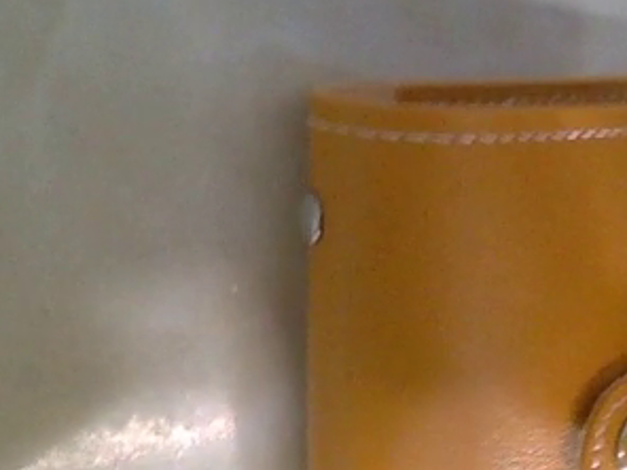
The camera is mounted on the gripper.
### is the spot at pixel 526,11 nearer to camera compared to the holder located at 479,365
no

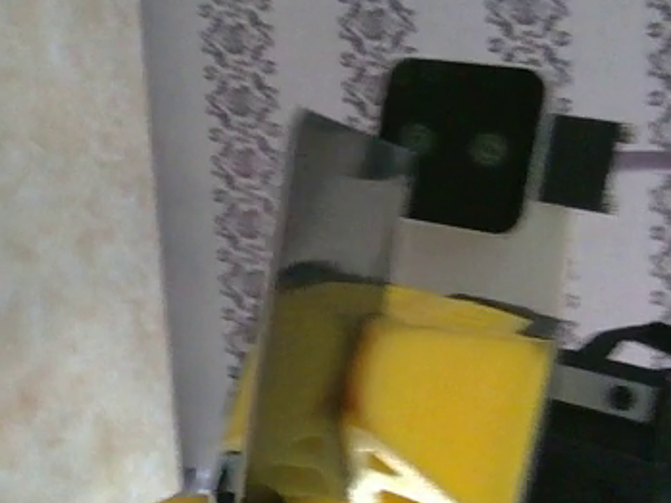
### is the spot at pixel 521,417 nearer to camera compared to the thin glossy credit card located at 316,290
no

